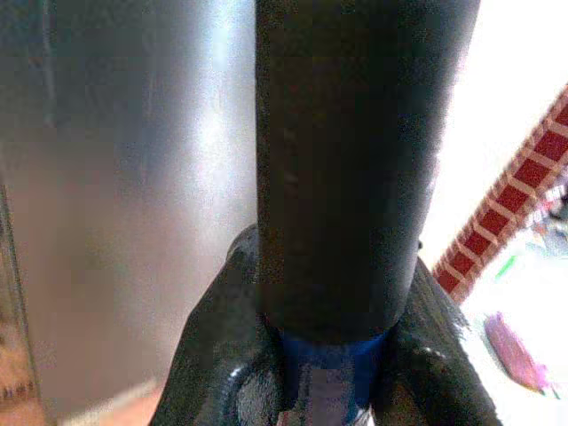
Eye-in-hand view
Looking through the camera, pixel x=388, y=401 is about 6.5cm away.
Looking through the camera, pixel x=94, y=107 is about 40.1cm away.
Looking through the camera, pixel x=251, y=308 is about 6.3cm away.
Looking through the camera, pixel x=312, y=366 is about 6.2cm away.
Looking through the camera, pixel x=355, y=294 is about 5.5cm away.
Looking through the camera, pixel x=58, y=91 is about 37.1cm away.
